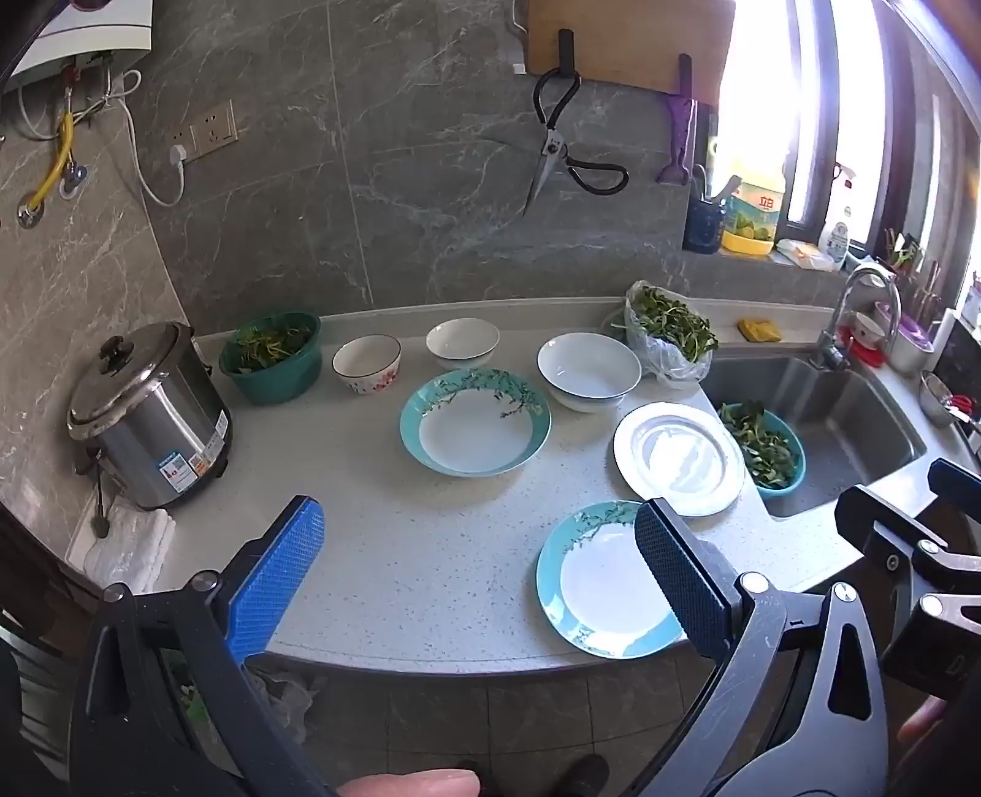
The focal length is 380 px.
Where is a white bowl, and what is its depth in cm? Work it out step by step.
Position in the image: (373, 352)
Endpoints: (333, 370), (400, 359)
Size in the image = √((400 - 333)² + (370 - 359)²) = 68 px
Real size ≈ 12.3 cm
Depth = focal length · real size / size in the image = 380 · 12.3 / 68 = 68.7 cm
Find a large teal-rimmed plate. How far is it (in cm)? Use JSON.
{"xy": [601, 596], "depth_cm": 38.3}
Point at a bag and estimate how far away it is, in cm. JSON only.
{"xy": [662, 358], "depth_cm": 60.0}
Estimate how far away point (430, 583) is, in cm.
40.9
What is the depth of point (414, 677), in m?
0.341
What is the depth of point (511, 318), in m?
0.744
